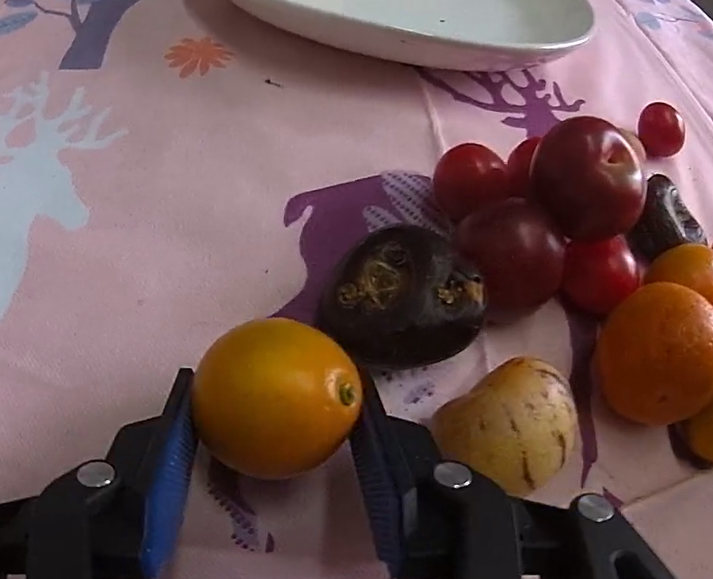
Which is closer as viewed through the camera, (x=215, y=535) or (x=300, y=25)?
(x=215, y=535)

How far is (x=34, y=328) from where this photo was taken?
127mm

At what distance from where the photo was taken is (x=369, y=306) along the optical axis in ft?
0.43

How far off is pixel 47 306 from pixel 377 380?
10.6cm

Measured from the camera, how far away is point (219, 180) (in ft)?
0.56

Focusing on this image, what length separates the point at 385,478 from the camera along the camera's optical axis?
8.5 centimetres

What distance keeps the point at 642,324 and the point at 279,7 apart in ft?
0.61

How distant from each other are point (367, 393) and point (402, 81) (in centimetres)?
16.1

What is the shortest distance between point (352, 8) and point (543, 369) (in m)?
0.22

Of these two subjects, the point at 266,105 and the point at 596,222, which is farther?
the point at 266,105

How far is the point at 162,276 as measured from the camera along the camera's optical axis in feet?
0.48

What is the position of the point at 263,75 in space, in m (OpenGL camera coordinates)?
(-0.040, 0.097, -0.204)

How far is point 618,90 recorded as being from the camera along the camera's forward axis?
262 millimetres

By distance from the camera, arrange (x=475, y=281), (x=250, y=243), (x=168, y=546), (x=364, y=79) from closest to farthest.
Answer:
1. (x=168, y=546)
2. (x=475, y=281)
3. (x=250, y=243)
4. (x=364, y=79)

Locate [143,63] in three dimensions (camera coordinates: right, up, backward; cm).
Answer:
(-9.9, 10.9, -20.0)

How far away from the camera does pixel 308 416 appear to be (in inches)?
3.80

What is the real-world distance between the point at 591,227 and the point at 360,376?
8.7 cm

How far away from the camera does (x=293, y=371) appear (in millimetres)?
98

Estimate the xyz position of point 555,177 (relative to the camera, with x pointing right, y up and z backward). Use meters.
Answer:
(0.063, 0.034, -0.140)

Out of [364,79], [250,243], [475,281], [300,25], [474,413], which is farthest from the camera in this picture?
[364,79]

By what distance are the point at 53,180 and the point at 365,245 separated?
4.79 inches

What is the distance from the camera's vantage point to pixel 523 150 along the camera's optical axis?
0.17 m
